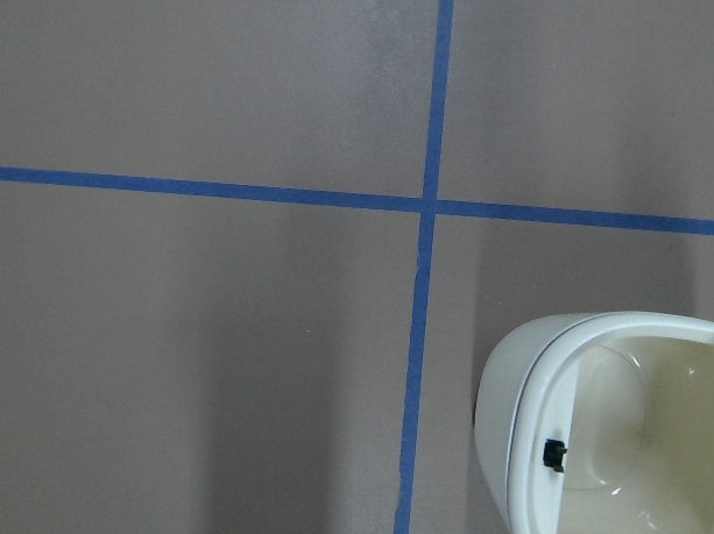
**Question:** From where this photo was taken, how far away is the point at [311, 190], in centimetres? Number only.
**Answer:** 37.7

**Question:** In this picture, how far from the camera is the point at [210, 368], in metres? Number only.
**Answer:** 0.372

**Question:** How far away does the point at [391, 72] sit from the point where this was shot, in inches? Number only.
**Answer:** 14.9

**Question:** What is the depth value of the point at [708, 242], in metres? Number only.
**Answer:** 0.362

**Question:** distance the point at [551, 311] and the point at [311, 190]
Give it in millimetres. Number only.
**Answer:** 184

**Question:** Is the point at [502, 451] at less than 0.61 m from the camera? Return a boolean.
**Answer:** True

